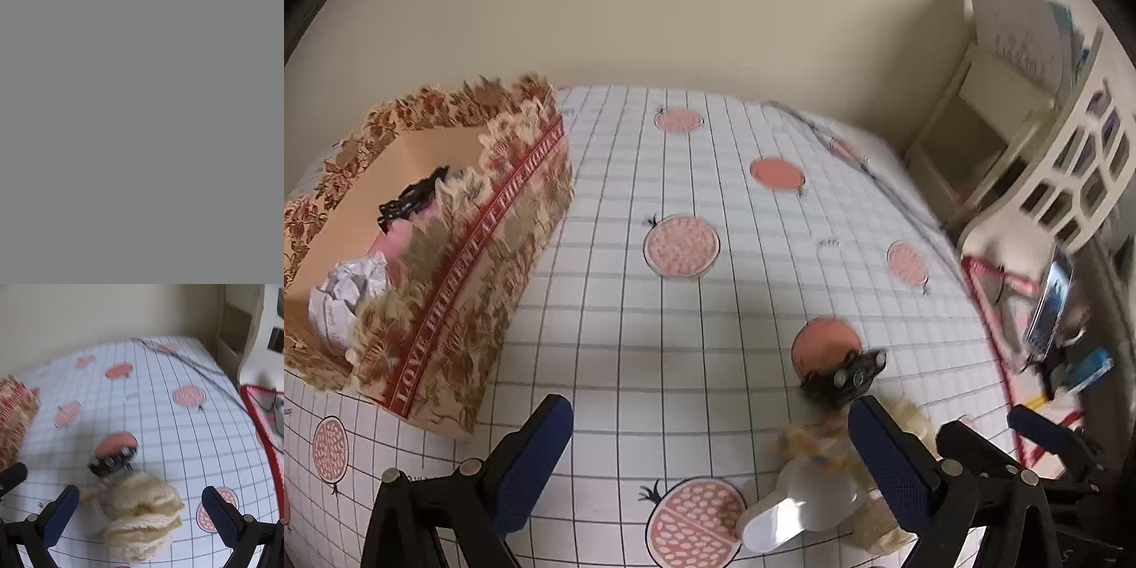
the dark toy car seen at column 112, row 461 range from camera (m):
0.19
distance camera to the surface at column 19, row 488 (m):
0.20
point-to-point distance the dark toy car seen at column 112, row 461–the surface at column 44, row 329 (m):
0.57
